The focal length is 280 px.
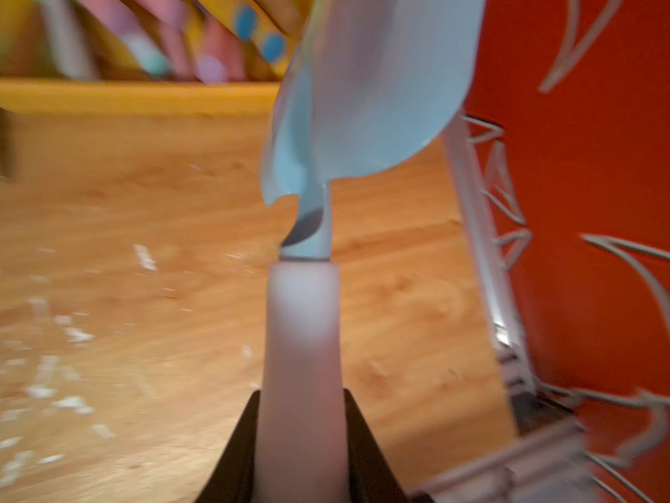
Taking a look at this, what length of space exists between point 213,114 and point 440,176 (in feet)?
0.944

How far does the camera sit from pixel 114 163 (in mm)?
268

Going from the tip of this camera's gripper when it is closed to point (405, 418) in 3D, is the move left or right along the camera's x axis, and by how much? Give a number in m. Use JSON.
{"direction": "right", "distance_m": 0.088}

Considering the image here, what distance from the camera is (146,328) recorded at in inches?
10.43

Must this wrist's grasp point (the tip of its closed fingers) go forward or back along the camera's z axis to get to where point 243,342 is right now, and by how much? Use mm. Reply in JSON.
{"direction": "forward", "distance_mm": 195}

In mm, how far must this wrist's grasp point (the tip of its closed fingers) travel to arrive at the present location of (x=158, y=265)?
250

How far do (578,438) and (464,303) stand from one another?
215 millimetres

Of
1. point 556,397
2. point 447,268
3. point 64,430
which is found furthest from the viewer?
point 556,397

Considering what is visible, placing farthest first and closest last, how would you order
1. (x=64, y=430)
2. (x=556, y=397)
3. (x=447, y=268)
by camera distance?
(x=556, y=397) > (x=447, y=268) > (x=64, y=430)

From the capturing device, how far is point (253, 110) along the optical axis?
304 mm

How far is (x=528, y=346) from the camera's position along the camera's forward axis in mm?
427

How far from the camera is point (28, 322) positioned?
236 millimetres

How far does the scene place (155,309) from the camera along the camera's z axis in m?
0.268

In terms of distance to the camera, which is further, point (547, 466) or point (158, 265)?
point (547, 466)

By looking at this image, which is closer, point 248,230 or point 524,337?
point 248,230

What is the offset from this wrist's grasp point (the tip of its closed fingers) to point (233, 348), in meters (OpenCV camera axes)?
(-0.097, 0.046, 0.192)

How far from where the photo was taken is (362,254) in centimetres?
33.9

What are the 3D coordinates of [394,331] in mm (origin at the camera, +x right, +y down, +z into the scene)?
(67, 86, 341)

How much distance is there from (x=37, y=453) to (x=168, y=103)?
0.331 meters

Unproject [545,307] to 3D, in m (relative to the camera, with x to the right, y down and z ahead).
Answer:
(0.262, 0.065, 0.392)

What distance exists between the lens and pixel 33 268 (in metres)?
0.239

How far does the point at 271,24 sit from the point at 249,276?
0.242 m

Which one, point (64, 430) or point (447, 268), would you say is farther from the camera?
point (447, 268)

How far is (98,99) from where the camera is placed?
0.236 meters

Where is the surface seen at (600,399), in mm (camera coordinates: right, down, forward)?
(299, 157, 365)

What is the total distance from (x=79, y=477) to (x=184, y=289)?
18.3 cm

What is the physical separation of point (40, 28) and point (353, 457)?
422 mm
